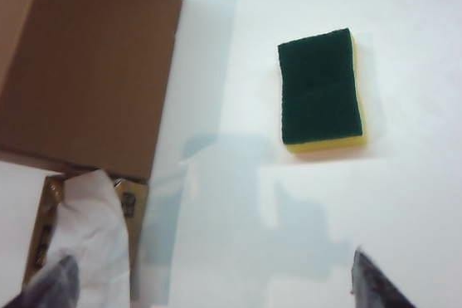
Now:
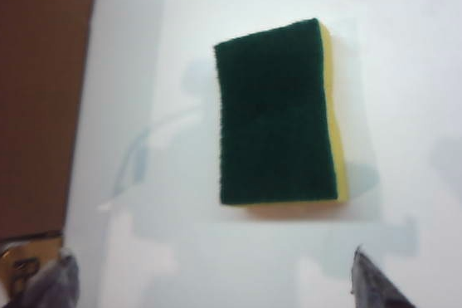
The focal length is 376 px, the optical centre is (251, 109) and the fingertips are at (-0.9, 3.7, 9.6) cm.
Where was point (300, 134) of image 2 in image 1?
[337, 98]
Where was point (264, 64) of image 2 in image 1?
[312, 56]
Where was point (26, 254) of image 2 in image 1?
[129, 189]
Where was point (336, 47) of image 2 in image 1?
[359, 50]
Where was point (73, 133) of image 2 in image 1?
[160, 110]
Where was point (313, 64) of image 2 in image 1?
[345, 56]
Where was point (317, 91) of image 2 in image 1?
[349, 72]
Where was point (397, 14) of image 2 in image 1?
[399, 29]
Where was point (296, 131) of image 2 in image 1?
[335, 96]
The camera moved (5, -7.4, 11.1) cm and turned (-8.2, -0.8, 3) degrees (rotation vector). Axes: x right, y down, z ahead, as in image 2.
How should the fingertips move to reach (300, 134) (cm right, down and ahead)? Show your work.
Match in image 1: (337, 98)
Lens distortion: small
Corrected for the turn = (337, 98) rotated by (8.2, 0.8, -3) degrees = (342, 39)
Disparity in y = 39 - 134 = -95 px
Pixels from centre = 39 - 109 = -70 px
Depth = (focal length * move down - pixels from centre * move ahead) / disparity = (376 * (-7.4) - (-70) * 11.1) / (-95) = (-2782.4 - (-777)) / (-95) = -2005.4 / (-95) = 21.1 cm
Right of the camera = (x - centre x) * depth / focal length = (300 - 251) * 21.1 / 376 = 2.7 cm
Down from the camera = (y - centre y) * depth / focal length = (134 - 109) * 21.1 / 376 = 1.4 cm
Offset = (right, down, depth) - fingertips = (2.7, 1.4, 21.1) - (-0.9, 3.7, 9.6) = (3.6, -2.3, 11.5) cm
Between the fingers? no
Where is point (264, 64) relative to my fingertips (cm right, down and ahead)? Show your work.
Match in image 1: (312, 56)
Lens distortion: small
Corrected for the turn = (312, 56) rotated by (8.2, 0.8, -3) degrees = (315, -4)
Disparity in y = -4 - 64 = -68 px
Pixels from centre = -4 - 109 = -113 px
Depth = (focal length * move down - pixels from centre * move ahead) / disparity = (376 * (-7.4) - (-113) * 11.1) / (-68) = (-2782.4 - (-1254.3)) / (-68) = -1528.1 / (-68) = 22.5 cm
Right of the camera = (x - centre x) * depth / focal length = (264 - 251) * 22.5 / 376 = 0.8 cm
Down from the camera = (y - centre y) * depth / focal length = (64 - 109) * 22.5 / 376 = -2.7 cm
Offset = (right, down, depth) - fingertips = (0.8, -2.7, 22.5) - (-0.9, 3.7, 9.6) = (1.7, -6.4, 12.9) cm
Between the fingers? no
